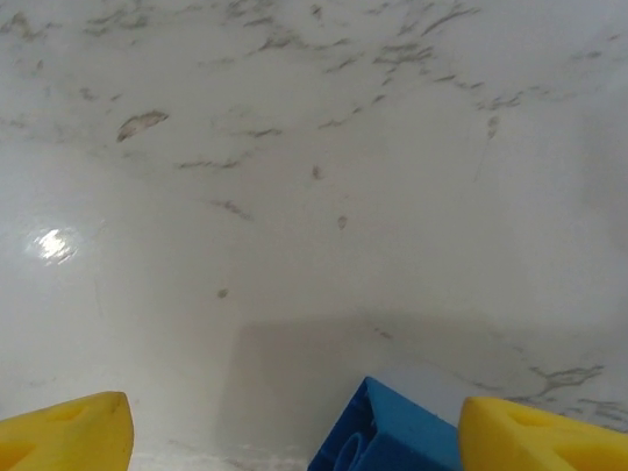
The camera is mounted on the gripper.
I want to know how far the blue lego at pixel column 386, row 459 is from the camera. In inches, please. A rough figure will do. 4 inches
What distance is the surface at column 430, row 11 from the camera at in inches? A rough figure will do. 5 inches
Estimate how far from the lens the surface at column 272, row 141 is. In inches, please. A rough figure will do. 5 inches
